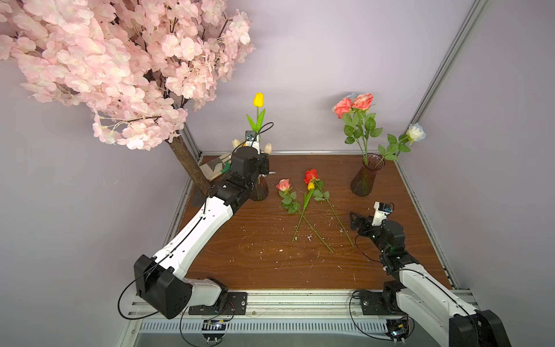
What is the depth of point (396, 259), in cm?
63.2
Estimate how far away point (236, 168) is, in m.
0.54
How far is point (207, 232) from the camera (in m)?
0.47
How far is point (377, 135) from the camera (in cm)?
84.2
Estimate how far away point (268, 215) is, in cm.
99.0
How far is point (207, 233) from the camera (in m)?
0.47
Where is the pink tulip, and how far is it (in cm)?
(301, 214), 96.9 cm
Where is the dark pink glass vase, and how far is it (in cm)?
(362, 184), 101.7 cm
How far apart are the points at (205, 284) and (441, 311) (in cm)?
58.7
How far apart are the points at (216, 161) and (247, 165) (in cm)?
72.0
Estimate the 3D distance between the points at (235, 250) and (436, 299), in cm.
68.4
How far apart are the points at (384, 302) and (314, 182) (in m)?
0.57
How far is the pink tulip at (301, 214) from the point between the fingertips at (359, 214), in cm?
25.4
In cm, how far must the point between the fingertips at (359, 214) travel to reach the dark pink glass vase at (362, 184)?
20.1
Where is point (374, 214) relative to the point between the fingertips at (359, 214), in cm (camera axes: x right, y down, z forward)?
1.9, -2.0, -9.8
